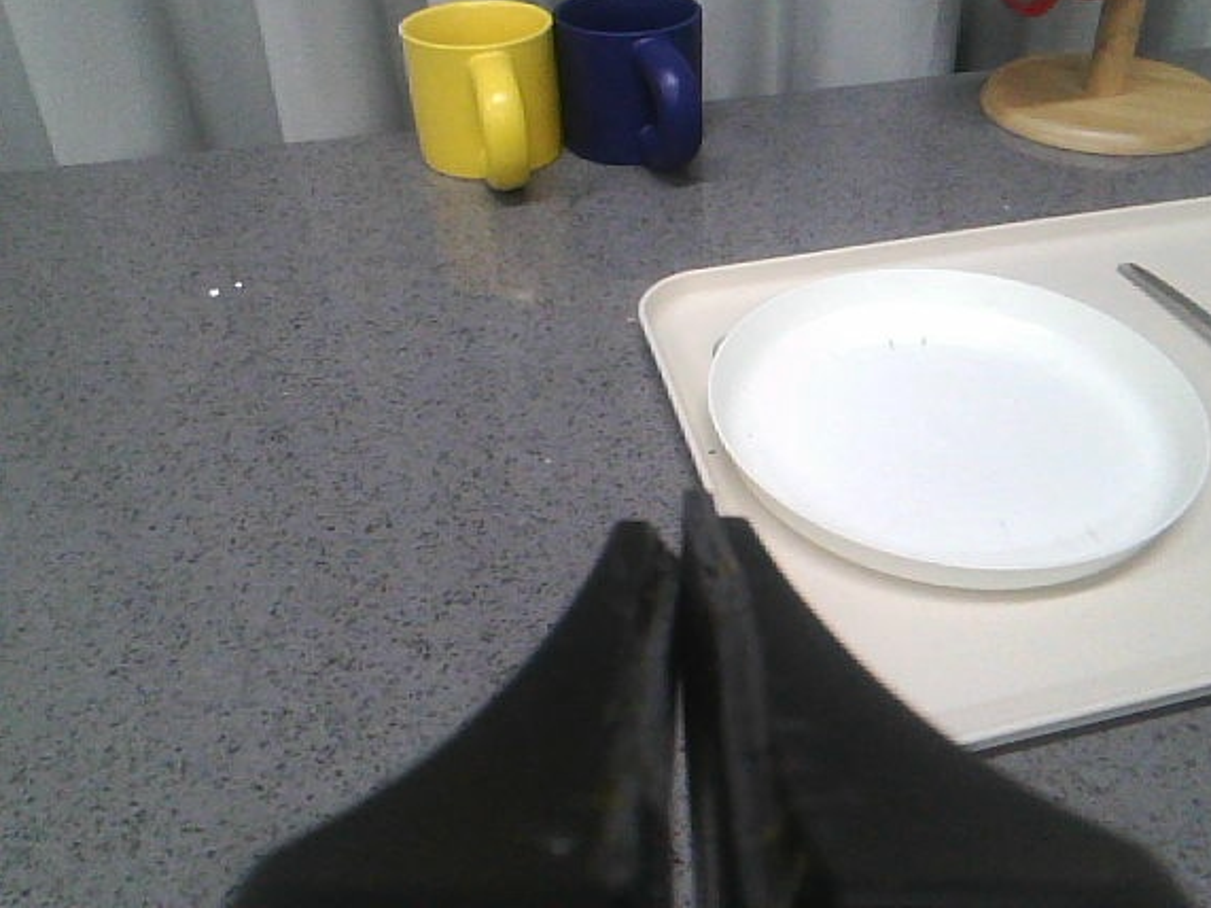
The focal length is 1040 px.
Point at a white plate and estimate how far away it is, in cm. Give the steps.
Location: (959, 429)
Edges: (709, 398), (1208, 460)
Size in pixels = √((1208 - 709)² + (460 - 398)²) = 503 px
True size ≈ 18.1 cm
Depth = focal length · true size / size in pixels = 1040 · 18.1 / 503 = 37.4 cm
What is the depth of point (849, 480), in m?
0.386
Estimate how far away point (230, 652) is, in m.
0.334
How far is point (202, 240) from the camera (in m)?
0.559
